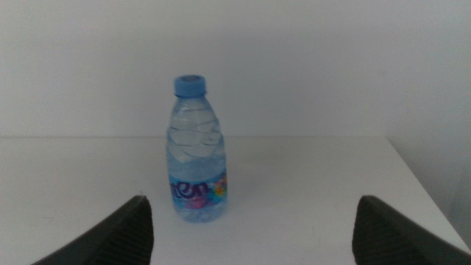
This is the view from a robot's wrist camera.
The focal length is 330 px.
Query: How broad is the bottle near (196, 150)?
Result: That'd be about 63 mm.
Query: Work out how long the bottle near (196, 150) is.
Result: About 165 mm, I think.
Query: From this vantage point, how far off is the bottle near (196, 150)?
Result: Estimated at 344 mm.
